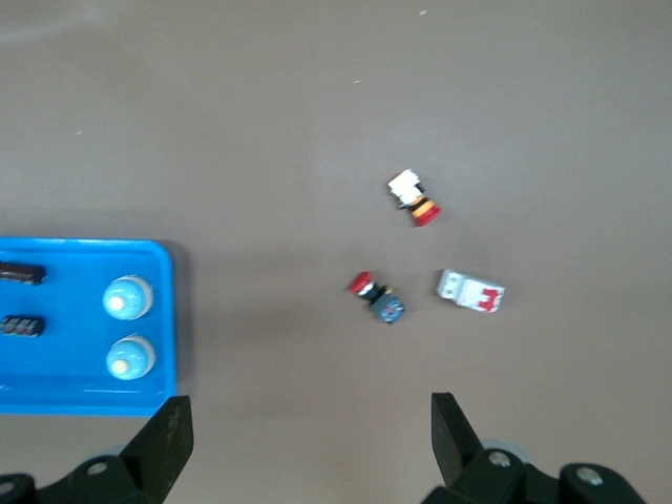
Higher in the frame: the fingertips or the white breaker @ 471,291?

the white breaker @ 471,291

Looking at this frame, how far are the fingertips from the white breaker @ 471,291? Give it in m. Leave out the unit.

0.411

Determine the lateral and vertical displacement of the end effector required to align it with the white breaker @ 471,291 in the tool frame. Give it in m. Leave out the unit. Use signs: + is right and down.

0.189, 0.032

